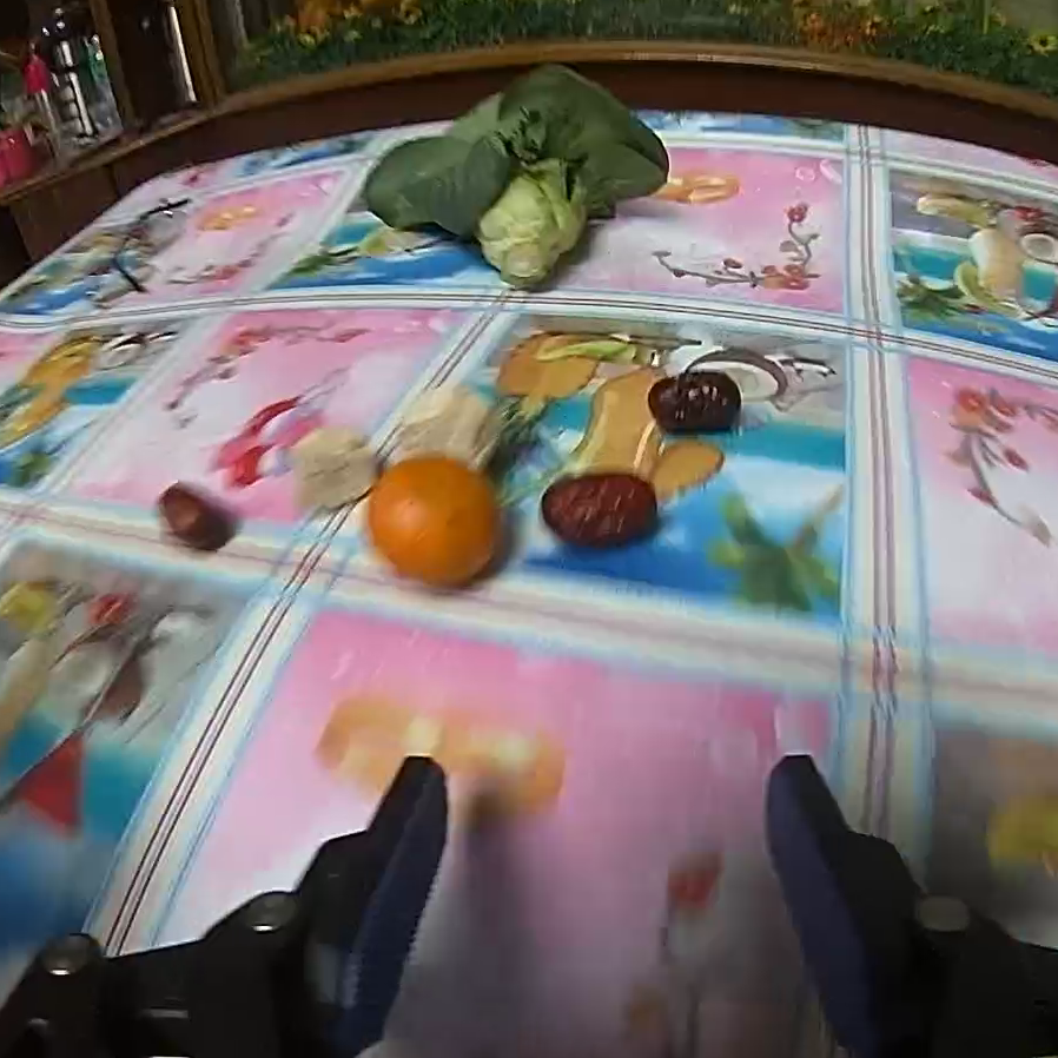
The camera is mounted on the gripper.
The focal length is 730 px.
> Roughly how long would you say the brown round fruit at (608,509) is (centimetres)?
Around 2.7 centimetres.
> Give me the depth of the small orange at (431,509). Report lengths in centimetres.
Around 15.0 centimetres.
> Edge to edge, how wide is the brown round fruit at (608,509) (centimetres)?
Around 1.8 centimetres.
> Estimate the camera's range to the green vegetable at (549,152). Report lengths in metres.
Around 0.256 metres.
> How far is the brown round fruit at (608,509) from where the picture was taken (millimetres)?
Around 162 millimetres.
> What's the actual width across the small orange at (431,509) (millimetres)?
Around 29 millimetres.
